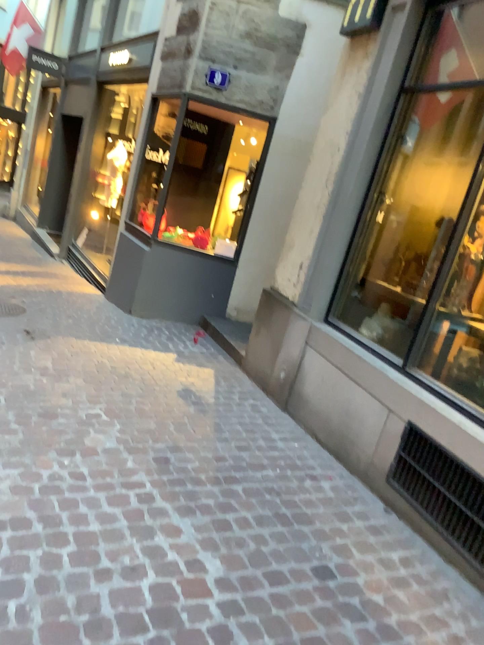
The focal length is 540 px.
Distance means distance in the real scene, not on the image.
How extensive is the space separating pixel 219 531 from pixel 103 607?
0.61m

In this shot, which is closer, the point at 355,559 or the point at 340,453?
the point at 355,559

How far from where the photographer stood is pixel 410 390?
2.67 meters

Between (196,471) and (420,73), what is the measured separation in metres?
2.65

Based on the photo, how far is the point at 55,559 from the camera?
1785mm

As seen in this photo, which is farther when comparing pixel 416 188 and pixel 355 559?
pixel 416 188

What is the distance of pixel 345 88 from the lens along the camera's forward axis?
372 cm

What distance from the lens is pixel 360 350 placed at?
3.11 m

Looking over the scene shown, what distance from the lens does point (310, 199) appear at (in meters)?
3.90

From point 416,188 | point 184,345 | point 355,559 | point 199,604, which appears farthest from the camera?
point 184,345

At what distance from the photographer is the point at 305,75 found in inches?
155

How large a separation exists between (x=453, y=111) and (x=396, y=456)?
2095 mm

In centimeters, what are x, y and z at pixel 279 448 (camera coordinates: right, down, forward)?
(22, 76, 307)

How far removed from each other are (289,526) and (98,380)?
5.76ft

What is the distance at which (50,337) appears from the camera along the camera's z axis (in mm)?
4273

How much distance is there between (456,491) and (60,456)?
1753 millimetres

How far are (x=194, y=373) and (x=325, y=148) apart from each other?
1.92 metres

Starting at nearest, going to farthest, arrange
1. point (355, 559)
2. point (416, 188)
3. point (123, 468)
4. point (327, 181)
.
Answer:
point (355, 559) → point (123, 468) → point (416, 188) → point (327, 181)

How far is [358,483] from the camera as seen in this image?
283 centimetres

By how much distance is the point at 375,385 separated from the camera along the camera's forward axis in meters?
2.86

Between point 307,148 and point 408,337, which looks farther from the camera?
point 307,148

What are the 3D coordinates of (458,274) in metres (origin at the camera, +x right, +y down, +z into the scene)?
(1.11, -0.21, 2.75)

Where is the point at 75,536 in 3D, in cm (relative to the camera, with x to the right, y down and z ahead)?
(-59, 79, 192)
